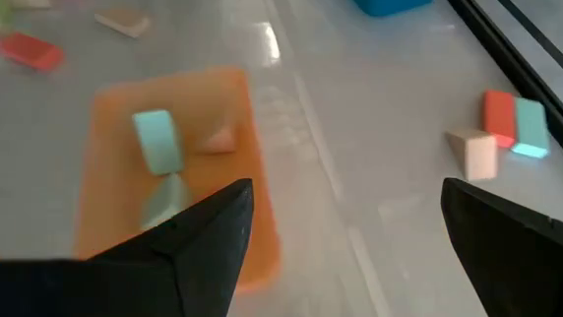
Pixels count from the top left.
Where should a robot be, left or right of the red block @ column 30, row 50, to push it away from the side edge of the picture it's nearest?
A) left
B) right
A
Does moving the red block @ column 30, row 50 leftward, as the camera sees it, eat into the gap between it and the light blue-green block @ column 532, row 134?
A) no
B) yes
A
Moving the light blue-green block @ column 532, row 134 away from the photo's centre by pushing: which side is the pusher on, right or left?
A) left
B) right
A
